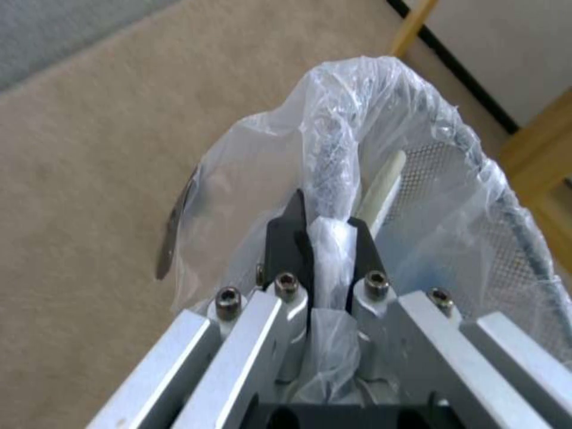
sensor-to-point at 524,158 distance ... 47.1 inches
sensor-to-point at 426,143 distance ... 7.4 inches
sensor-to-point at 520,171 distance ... 46.2 inches
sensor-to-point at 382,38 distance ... 47.0 inches
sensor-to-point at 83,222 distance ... 16.1 inches
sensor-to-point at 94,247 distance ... 15.8 inches
